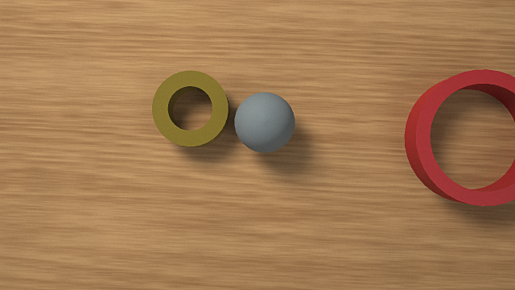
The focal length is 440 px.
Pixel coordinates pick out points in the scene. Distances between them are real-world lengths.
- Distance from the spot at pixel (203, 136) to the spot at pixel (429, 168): 0.160 m
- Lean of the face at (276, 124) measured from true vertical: 67 deg
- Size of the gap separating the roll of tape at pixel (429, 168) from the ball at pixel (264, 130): 0.085 m
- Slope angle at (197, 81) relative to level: 0 deg
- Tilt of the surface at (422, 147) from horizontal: 1 deg
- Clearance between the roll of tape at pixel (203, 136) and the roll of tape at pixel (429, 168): 0.133 m
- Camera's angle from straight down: 2 deg
